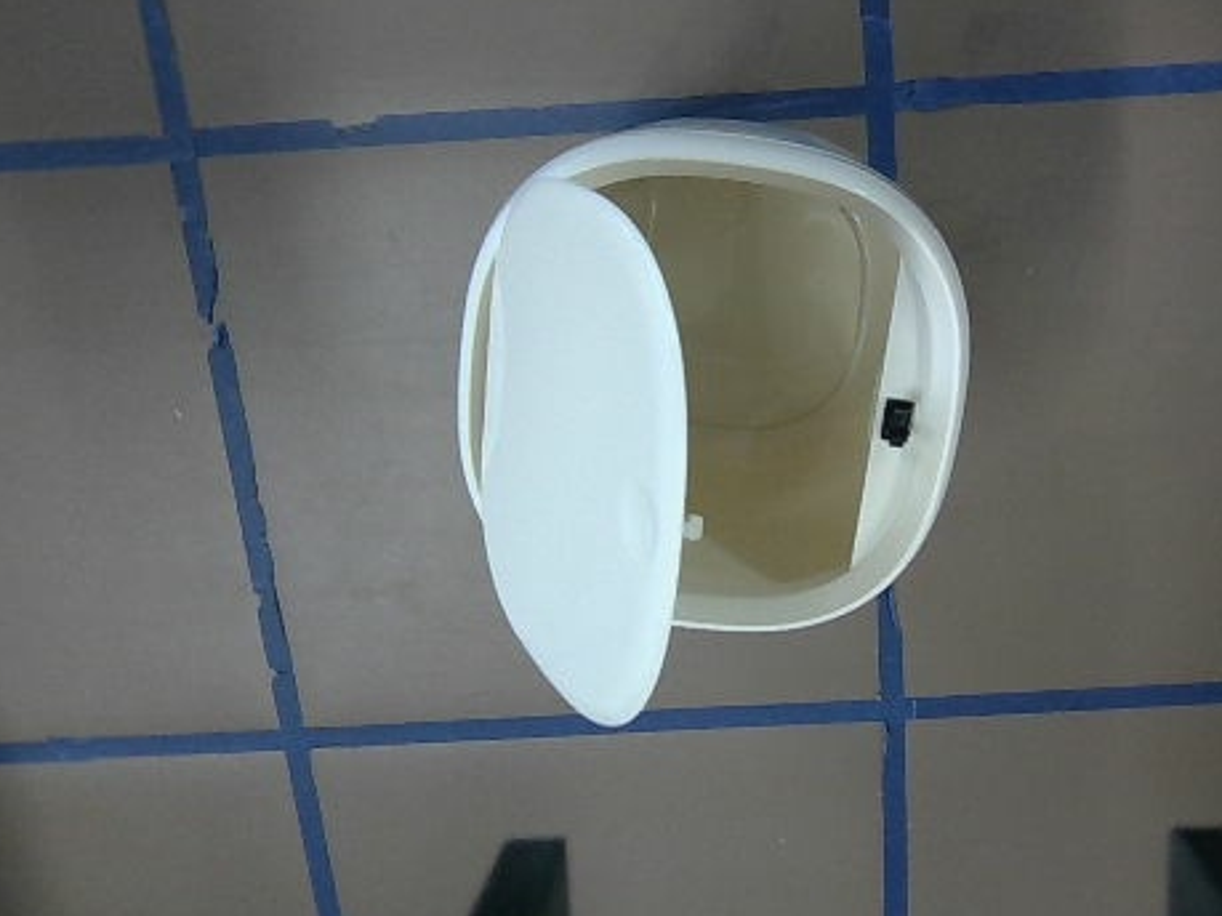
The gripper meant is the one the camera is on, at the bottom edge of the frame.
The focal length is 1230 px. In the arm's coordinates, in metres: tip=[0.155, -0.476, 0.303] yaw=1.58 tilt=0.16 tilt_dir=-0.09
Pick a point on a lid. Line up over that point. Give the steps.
Lid: pixel (587, 435)
Going straight down, the gripper lands at: (819, 388)
Gap right in the picture ≈ -0.053 m
Gap up in the picture ≈ 0.032 m (measured in the arm's xy plane; from this camera angle, the point appears below the landing spot)
Picture right, in the arm's axes = (cos(yaw), sin(yaw)) = (cos(1.58), sin(1.58)) = (-0.009, 1.000)
Picture up, in the arm's axes = (-sin(yaw), cos(yaw)) = (-1.000, -0.009)
Move = gap right × picture right + gap up × picture up = -0.053 × (-0.009, 1.000) + 0.032 × (-1.000, -0.009) = (-0.032, -0.053) m
New position = tip + move = (0.155, -0.476) + (-0.032, -0.053) = (0.123, -0.529) m
Length of the move = √((-0.032)² + (-0.053)²) = 0.062 m
Lined up before moving (within 0.02 m)? 0.062 ≥ 0.02, so no
